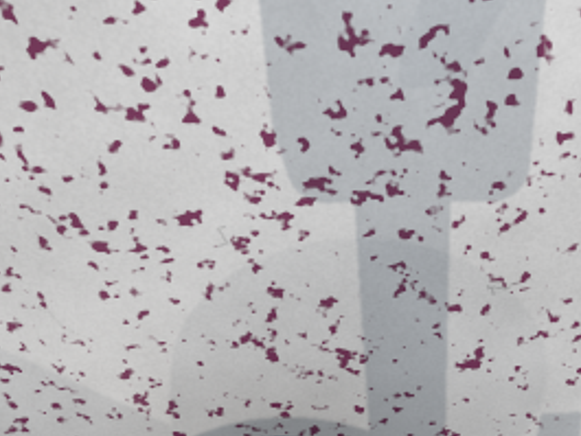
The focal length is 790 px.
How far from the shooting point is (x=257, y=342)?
16.5 cm

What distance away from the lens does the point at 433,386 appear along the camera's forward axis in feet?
0.55

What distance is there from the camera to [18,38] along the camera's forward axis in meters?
0.13

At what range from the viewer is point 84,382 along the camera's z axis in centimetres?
17.4

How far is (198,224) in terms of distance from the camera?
149 mm

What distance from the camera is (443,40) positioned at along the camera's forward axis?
0.414 ft

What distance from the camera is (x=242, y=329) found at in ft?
0.54

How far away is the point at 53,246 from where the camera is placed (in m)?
0.15
